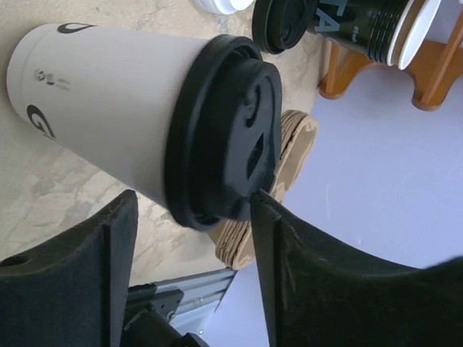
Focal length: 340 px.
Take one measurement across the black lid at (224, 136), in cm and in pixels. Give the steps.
Actual span ≈ 7.5 cm
Edge pixels: (213, 226), (237, 36)
Apparent span = √((237 − 213)² + (226 − 36)²) = 192 px
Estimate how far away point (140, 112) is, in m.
0.124
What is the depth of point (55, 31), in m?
0.170
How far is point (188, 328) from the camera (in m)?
0.596
